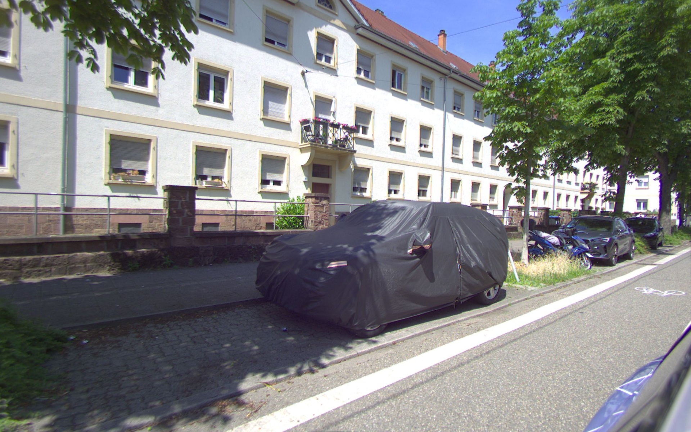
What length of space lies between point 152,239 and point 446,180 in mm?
20275

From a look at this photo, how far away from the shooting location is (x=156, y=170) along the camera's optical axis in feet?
41.3

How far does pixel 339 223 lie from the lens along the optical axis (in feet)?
18.7

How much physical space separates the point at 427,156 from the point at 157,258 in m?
18.4

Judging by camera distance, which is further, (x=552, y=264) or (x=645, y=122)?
(x=645, y=122)

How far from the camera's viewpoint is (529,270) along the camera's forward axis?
27.9 feet

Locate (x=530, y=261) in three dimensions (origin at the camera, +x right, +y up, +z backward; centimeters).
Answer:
(498, -126, -939)

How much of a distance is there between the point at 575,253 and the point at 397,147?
12250 mm

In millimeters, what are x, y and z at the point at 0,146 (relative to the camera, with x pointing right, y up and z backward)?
(-9860, 1831, -10359)

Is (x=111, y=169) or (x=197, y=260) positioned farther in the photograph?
(x=111, y=169)

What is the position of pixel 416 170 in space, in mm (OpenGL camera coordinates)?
(4627, 2465, -21928)

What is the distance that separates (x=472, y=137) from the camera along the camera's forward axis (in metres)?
26.0

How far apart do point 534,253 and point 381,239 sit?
8.15m

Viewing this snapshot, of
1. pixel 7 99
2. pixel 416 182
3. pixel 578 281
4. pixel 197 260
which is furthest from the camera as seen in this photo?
pixel 416 182

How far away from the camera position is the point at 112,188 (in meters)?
11.8

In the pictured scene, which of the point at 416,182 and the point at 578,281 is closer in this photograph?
the point at 578,281

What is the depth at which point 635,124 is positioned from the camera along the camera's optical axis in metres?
15.2

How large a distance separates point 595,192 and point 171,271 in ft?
163

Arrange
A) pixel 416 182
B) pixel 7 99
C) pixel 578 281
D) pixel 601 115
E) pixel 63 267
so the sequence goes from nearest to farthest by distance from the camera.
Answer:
pixel 63 267 → pixel 578 281 → pixel 7 99 → pixel 601 115 → pixel 416 182

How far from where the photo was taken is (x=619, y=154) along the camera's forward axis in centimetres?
1564

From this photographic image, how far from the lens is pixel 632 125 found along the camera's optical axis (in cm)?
1512

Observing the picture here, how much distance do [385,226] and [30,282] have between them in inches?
219

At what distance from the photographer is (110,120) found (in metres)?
11.7
